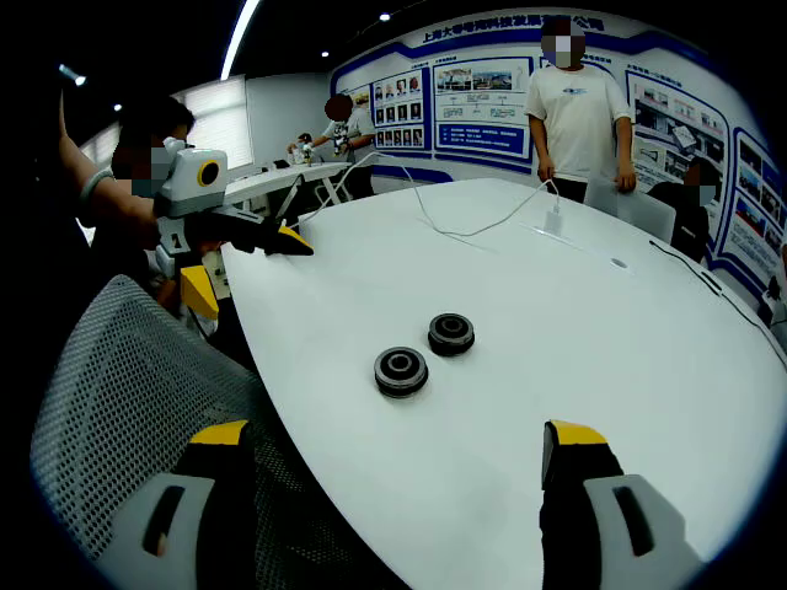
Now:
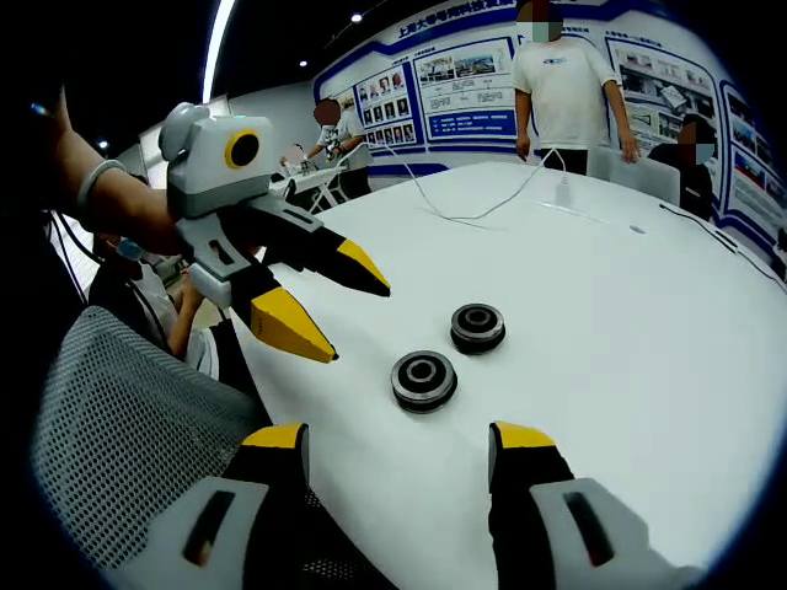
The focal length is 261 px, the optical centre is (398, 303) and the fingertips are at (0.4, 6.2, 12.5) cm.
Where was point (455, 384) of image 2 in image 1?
[426, 376]
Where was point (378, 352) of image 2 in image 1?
[363, 343]
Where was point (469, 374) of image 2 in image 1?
[439, 371]
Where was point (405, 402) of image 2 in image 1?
[383, 386]
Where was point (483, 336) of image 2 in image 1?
[455, 341]
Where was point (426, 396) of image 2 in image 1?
[401, 383]
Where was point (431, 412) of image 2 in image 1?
[404, 397]
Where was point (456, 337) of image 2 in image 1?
[432, 339]
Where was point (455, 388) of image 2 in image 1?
[426, 380]
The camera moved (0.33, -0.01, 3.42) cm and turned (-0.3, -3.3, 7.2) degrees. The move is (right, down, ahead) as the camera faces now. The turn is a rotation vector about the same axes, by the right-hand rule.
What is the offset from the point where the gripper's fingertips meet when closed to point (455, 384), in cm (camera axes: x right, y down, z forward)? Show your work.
Same point in image 1: (426, 376)
Lens distortion: too large to triangulate
Depth by eye: about 16.6 cm
Right of the camera: about 3.8 cm
Down from the camera: about 5.4 cm
From the fingertips = (right, down, depth) - fingertips = (3.8, 5.4, 16.6) - (0.4, 6.2, 12.5) = (3.4, -0.8, 4.1) cm
Would the fingertips close on that exact spot? no
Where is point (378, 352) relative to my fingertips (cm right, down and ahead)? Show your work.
Same point in image 1: (363, 343)
Lens distortion: small
Corrected for the turn = (363, 343) rotated by (0.3, 3.3, -7.2) degrees = (383, 344)
Disparity in y = 344 - 352 = -8 px, too small to triangulate
Depth by eye: about 21.4 cm
Right of the camera = (x - centre x) * depth / focal length = (378 - 398) * 21.4 / 261 = -1.6 cm
Down from the camera = (y - centre y) * depth / focal length = (352 - 303) * 21.4 / 261 = 4.0 cm
From the fingertips = (right, down, depth) - fingertips = (-1.6, 4.0, 21.4) - (0.4, 6.2, 12.5) = (-2.0, -2.2, 8.9) cm
Would the fingertips close on that exact spot? no
